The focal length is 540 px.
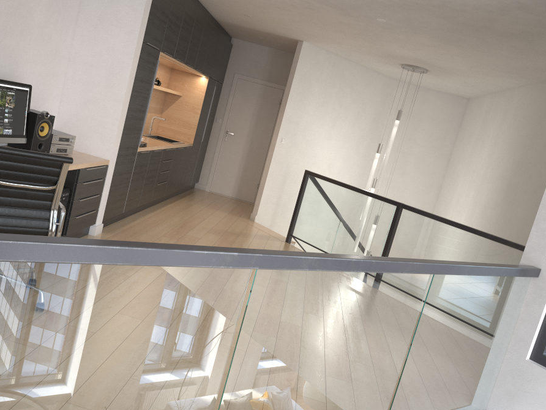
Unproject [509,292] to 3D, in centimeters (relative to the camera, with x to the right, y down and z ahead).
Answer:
(125, 46, 290)

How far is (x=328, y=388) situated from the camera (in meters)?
2.12

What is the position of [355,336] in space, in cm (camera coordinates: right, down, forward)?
(32, 51, 213)

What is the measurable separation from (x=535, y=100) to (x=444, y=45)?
1.42 m

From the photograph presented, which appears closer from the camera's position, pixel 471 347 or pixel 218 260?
pixel 218 260

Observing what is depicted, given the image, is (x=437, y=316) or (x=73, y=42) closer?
(x=437, y=316)

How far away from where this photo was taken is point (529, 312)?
3.04 metres

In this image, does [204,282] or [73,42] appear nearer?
[204,282]

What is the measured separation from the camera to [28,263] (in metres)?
1.23

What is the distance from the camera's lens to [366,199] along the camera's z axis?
20.9 feet

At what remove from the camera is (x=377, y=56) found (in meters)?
7.33

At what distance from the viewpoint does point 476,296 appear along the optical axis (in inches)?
105

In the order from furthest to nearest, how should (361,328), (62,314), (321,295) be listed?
(361,328), (321,295), (62,314)

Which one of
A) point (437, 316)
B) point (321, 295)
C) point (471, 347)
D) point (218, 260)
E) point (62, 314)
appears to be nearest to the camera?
point (62, 314)

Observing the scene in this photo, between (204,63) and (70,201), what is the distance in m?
3.80

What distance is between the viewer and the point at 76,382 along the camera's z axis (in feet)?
4.59

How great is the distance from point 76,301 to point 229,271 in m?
0.46

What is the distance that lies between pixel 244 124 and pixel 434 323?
7.39m

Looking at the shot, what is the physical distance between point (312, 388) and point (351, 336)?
249 mm

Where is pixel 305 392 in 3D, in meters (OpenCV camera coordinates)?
(0.12, 0.70, 2.03)

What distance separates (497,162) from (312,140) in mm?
2702

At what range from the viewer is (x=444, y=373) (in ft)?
8.84

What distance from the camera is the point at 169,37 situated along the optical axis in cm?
583
